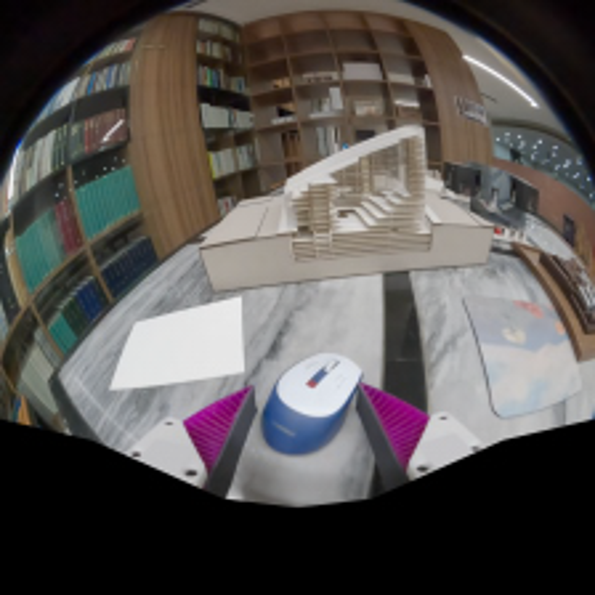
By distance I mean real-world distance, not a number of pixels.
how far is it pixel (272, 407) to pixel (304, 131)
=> 290.1 cm
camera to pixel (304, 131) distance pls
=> 222.8 cm
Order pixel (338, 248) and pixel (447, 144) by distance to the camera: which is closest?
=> Pixel (338, 248)
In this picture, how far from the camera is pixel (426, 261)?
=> 35.9 cm
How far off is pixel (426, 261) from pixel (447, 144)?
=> 253.1 cm
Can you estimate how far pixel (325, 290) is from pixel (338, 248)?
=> 6.8 cm
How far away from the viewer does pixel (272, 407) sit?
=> 16.1 cm
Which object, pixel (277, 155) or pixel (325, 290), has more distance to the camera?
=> Pixel (277, 155)
